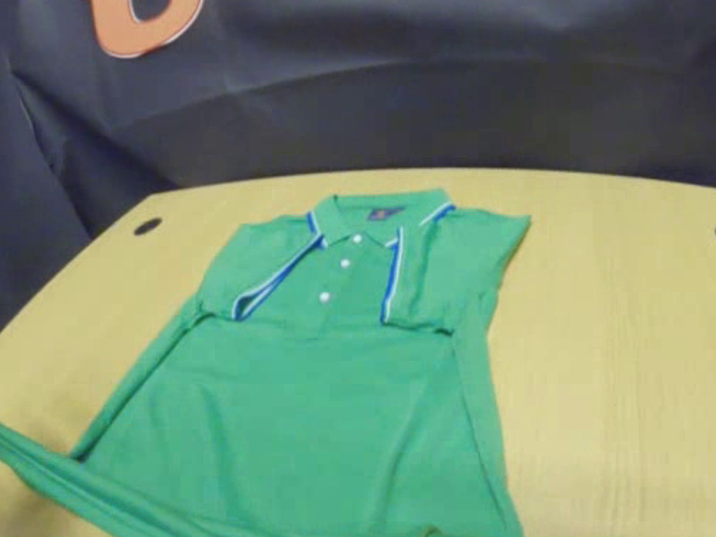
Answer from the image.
### How far does the spot at pixel 143,308 lie from the point of view of this shot?
50.5 cm

### From this vantage point, how far off is the spot at pixel 523,249?
43.7 cm

### The spot at pixel 627,305 is how far from the camera?
33.4 cm

### Has the spot at pixel 113,83 got more than 100 cm of space between it and the camera?
no

### Does the spot at pixel 85,340 lie beyond 91 cm of the camera?
no

### Give the depth of the spot at pixel 181,444 relative to the camera.
30.8 cm

